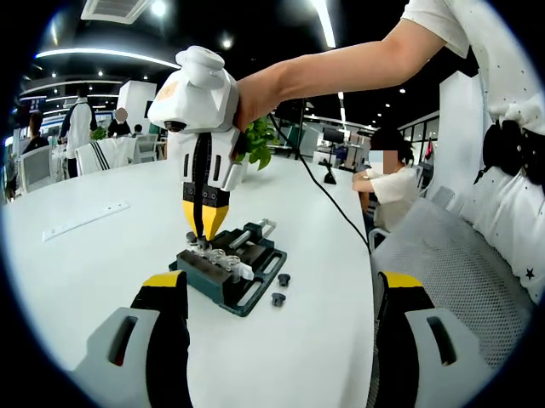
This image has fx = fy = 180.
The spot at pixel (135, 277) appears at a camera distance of 184 mm.
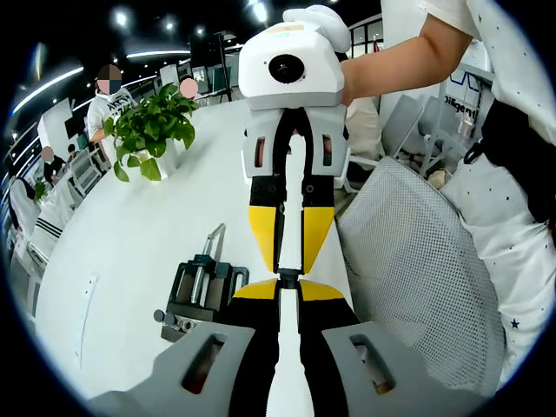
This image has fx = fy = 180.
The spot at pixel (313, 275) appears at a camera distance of 279 mm.
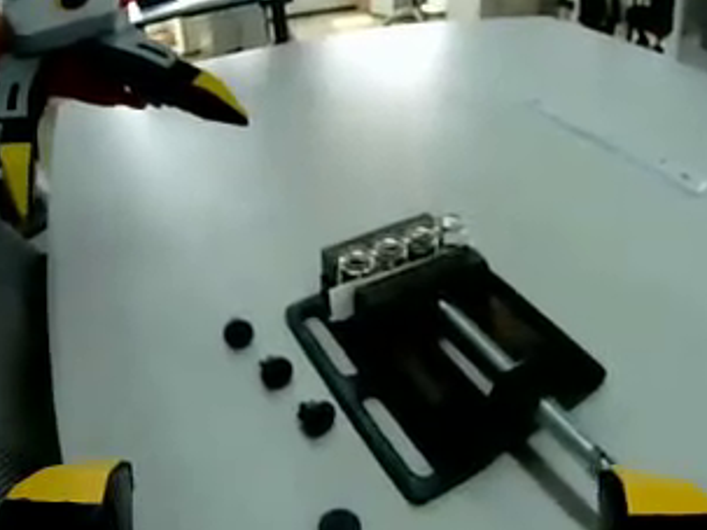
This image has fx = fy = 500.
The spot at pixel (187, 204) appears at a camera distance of 430 mm.
